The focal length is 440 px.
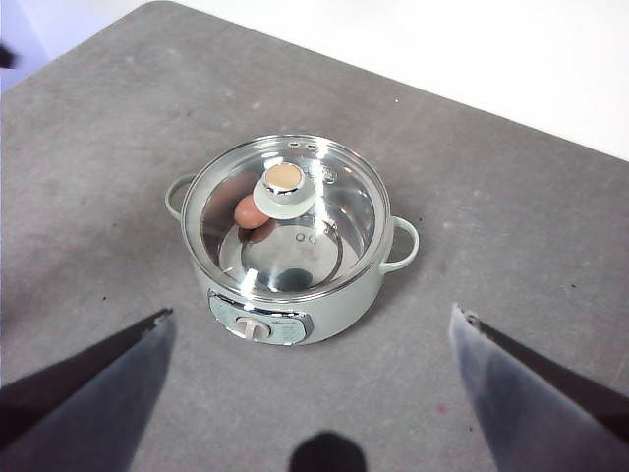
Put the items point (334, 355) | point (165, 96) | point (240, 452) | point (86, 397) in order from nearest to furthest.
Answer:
point (86, 397)
point (240, 452)
point (334, 355)
point (165, 96)

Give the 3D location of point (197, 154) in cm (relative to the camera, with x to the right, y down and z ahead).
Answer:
(-21.1, -13.4, 74.7)

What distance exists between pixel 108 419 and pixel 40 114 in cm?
88.1

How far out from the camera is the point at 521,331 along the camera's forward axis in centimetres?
56.9

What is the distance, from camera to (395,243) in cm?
64.7

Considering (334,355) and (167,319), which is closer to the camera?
(167,319)

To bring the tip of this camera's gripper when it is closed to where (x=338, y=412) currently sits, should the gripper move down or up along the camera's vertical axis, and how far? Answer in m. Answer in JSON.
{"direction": "down", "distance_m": 0.180}

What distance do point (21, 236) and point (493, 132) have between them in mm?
772

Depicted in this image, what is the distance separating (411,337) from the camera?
22.22 inches

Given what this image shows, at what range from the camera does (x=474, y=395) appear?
0.119m

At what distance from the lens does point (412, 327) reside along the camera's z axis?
57.3 centimetres

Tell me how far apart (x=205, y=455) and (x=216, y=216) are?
27.3 centimetres

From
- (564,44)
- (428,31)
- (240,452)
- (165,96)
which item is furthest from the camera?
(165,96)

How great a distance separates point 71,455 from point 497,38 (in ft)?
2.633

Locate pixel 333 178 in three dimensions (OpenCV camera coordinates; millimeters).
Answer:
(14, -73, 572)

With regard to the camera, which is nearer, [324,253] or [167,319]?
[167,319]

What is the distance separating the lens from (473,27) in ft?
2.385

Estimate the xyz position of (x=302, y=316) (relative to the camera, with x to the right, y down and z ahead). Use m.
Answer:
(-0.021, 0.086, 0.464)

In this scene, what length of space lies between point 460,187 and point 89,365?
679 mm

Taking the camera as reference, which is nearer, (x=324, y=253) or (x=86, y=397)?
(x=86, y=397)

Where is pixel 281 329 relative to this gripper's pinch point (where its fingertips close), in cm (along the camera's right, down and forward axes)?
(-4.4, 7.7, 34.4)

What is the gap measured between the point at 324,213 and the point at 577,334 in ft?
1.175

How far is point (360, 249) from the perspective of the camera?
575mm

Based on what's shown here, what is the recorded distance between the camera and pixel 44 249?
25.09 inches

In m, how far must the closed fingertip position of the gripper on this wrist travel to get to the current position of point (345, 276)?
0.334

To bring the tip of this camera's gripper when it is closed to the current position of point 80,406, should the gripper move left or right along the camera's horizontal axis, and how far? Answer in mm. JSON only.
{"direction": "left", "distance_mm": 45}

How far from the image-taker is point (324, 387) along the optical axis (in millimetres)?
529
